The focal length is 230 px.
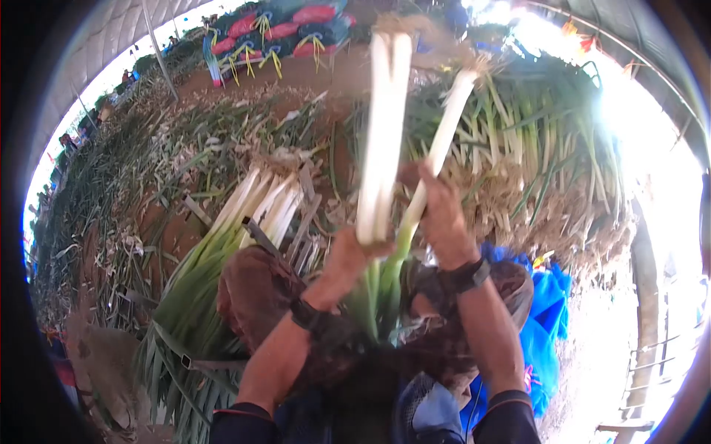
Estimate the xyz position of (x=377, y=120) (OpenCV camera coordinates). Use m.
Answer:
(0.008, -0.139, 0.278)

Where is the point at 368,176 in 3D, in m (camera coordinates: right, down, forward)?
(-0.003, -0.068, 0.310)

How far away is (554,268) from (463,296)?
37.32 inches

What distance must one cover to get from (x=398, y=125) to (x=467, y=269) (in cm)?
21.5

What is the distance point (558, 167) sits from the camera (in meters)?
0.654

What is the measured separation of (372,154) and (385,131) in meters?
0.036

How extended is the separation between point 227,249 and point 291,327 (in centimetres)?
41.0

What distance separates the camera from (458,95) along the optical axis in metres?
0.294

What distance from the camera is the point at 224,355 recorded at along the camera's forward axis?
1.284ft

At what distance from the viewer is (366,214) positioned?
0.331m

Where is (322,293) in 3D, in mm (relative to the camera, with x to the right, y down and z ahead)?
(-71, 98, 315)

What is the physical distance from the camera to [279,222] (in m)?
0.689

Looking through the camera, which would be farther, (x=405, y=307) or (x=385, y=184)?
(x=405, y=307)

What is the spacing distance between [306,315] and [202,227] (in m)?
0.619

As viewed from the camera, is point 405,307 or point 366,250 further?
point 405,307

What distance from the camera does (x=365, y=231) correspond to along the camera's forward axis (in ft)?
1.129

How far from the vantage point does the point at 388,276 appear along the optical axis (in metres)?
0.440

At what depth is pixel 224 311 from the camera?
380 mm

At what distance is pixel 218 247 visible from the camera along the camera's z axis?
558mm

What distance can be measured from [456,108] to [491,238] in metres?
0.692
